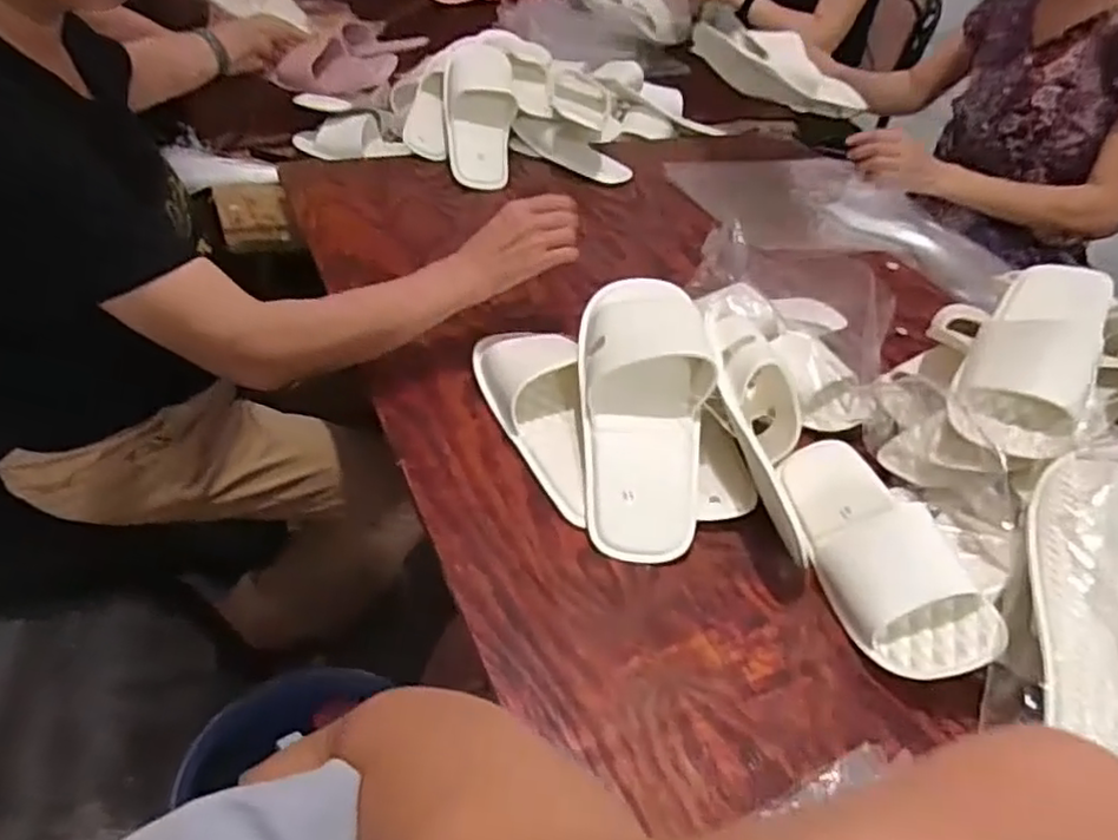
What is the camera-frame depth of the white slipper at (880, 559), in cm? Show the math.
Edges: (801, 447), (959, 676)
Real size across the line of sight ≈ 22.4 cm
Size in pixels = sqrt((959 - 801)^2 + (676 - 447)^2) = 278 px
Focal length ≈ 770 px
Distance from the camera = focal length * real size / size in pixels = 770 * 22.4 / 278 = 62.0 cm
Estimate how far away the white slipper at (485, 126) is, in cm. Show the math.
Edges: (480, 43), (480, 190)
Real size across the line of sight ≈ 21.8 cm
Size in pixels = 190 - 43 = 147 px
Distance from the camera = focal length * real size / size in pixels = 770 * 21.8 / 147 = 114.2 cm
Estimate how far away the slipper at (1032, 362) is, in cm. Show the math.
Edges: (1034, 266), (1034, 460)
Real size across the line of sight ≈ 16.5 cm
Size in pixels = 460 - 266 = 194 px
Distance from the camera = focal length * real size / size in pixels = 770 * 16.5 / 194 = 65.5 cm
